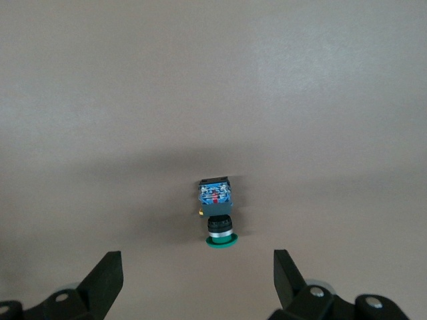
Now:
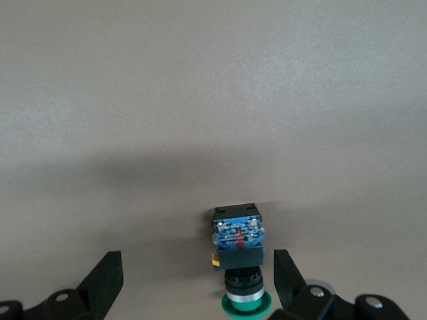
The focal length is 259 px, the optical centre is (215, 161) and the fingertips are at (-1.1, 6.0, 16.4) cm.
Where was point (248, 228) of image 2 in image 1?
[220, 190]
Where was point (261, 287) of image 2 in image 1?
[231, 228]
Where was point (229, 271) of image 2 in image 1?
[209, 218]
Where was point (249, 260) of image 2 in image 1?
[222, 210]
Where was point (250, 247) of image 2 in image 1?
[222, 202]
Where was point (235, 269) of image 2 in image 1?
[212, 216]
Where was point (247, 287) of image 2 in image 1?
[220, 227]
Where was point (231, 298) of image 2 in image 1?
[211, 235]
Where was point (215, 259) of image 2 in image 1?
[200, 210]
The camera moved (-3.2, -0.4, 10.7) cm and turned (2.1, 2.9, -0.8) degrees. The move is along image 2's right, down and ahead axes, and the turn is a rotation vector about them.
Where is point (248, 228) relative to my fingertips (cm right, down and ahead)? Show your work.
Same point in image 1: (220, 190)
Lens distortion: small
With the camera's turn undone = (220, 190) rotated by (-2.1, -2.9, 0.8) degrees = (206, 200)
Shift in x = 206 − 248 = -42 px
Pixels from centre = 206 − 215 = -9 px
Depth = (focal length × move right − pixels from centre × move ahead) ÷ shift = (259 × (-3.2) − (-9) × 10.7) ÷ (-42) = (-828.8 − (-96.3)) ÷ (-42) = -732.5 ÷ (-42) = 17.4 cm
Right of the camera = (x − centre x) × depth ÷ focal length = (248 − 215) × 17.4 ÷ 259 = 2.2 cm
Down from the camera = (y − centre y) × depth ÷ focal length = (228 − 161) × 17.4 ÷ 259 = 4.5 cm
Offset = (right, down, depth) − fingertips = (2.2, 4.5, 17.4) − (-1.1, 6.0, 16.4) = (3.3, -1.5, 1.0) cm
Is that point where the fingertips would close? maybe
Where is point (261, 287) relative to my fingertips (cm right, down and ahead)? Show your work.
Same point in image 1: (231, 228)
Lens distortion: small
With the camera's turn undone = (231, 228) rotated by (-2.1, -2.9, 0.8) degrees = (217, 238)
Shift in y = 238 − 287 = -49 px
Pixels from centre = 238 − 161 = 77 px
Depth = (focal length × move down − pixels from centre × move ahead) ÷ shift = (259 × (-0.4) − 77 × 10.7) ÷ (-49) = (-103.6 − 823.9) ÷ (-49) = -927.5 ÷ (-49) = 18.9 cm
Right of the camera = (x − centre x) × depth ÷ focal length = (261 − 215) × 18.9 ÷ 259 = 3.4 cm
Down from the camera = (y − centre y) × depth ÷ focal length = (287 − 161) × 18.9 ÷ 259 = 9.2 cm
Offset = (right, down, depth) − fingertips = (3.4, 9.2, 18.9) − (-1.1, 6.0, 16.4) = (4.5, 3.2, 2.5) cm
Is that point where the fingertips would close? no
